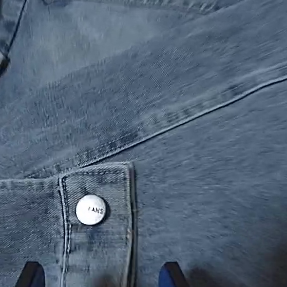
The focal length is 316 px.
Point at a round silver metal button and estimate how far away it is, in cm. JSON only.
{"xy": [91, 210], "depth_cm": 17.4}
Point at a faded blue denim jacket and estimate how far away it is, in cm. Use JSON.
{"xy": [191, 121], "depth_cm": 16.7}
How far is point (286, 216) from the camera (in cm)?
12.8
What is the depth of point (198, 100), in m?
0.167
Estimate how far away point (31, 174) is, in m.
0.205
